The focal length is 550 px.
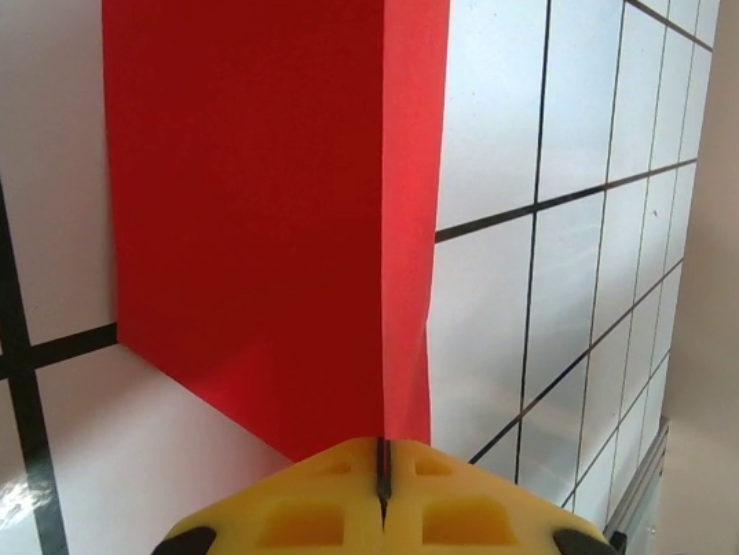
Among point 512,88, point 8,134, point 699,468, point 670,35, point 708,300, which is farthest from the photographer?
point 699,468

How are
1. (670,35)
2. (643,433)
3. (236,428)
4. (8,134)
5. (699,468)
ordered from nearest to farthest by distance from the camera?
(8,134)
(236,428)
(670,35)
(643,433)
(699,468)

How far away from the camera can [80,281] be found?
91 mm

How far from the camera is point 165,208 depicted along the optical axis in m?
0.092

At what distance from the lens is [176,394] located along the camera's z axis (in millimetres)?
110

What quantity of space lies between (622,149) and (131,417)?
0.311m

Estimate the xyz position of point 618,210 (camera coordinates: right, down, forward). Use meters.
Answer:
(0.155, -0.042, 0.334)

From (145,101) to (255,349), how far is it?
1.77 inches

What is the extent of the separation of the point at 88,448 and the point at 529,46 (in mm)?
194

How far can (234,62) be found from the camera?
0.084m

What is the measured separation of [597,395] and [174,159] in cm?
35.1

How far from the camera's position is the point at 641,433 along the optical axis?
524 millimetres

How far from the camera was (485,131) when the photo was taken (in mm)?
189

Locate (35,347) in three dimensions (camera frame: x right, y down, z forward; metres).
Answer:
(-0.054, 0.011, 0.088)

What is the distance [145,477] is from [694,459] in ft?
2.372

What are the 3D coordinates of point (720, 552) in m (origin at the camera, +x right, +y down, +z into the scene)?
(0.430, 0.337, 0.661)

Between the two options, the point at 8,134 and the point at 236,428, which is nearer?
the point at 8,134

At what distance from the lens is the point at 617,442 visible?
0.446 meters

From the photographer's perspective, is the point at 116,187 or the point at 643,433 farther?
the point at 643,433

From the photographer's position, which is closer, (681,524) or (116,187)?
(116,187)

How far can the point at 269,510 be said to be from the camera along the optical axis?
7.0cm

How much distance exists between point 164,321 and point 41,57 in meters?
0.046

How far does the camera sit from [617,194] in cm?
32.7
